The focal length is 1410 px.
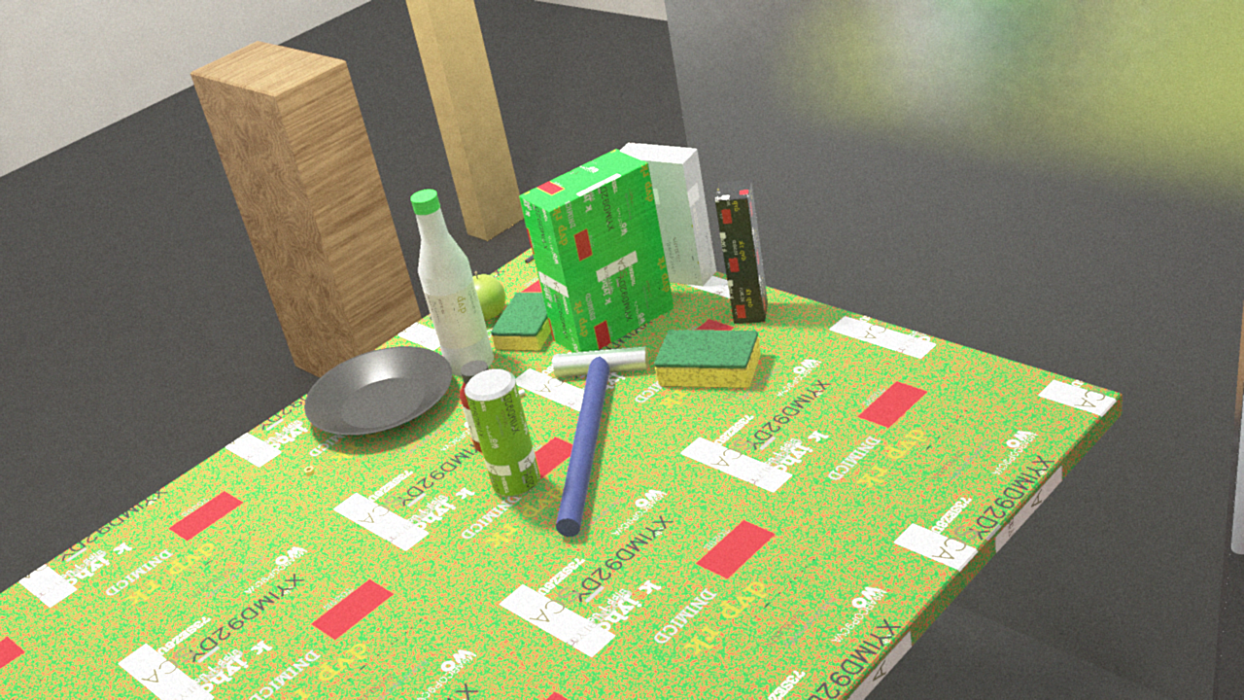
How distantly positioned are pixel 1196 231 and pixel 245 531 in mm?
1128

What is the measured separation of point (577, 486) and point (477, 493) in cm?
12.5

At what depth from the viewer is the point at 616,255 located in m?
1.672

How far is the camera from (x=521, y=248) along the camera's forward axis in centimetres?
355.4

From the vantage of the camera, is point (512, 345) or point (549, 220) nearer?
point (549, 220)

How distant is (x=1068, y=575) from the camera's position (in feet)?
6.786

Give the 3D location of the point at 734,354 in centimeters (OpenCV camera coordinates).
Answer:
(12.7, 0.5, 159.2)

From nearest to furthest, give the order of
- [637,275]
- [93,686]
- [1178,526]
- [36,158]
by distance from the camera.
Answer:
[93,686] → [637,275] → [1178,526] → [36,158]

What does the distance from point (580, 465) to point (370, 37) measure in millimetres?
3917

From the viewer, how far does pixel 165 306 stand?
11.887 feet

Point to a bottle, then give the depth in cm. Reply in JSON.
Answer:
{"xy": [449, 288], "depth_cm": 164.7}

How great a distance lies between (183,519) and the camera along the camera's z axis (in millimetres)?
1567

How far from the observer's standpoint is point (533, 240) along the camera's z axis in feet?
5.446

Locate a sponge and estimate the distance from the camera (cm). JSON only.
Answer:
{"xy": [708, 359], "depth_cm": 159.3}

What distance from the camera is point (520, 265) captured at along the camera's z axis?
75.58 inches

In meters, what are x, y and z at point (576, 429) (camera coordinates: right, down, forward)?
(-0.049, 0.087, 1.545)

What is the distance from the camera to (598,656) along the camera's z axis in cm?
128.2

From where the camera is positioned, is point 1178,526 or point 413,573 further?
point 1178,526

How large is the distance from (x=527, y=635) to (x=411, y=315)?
1818 mm
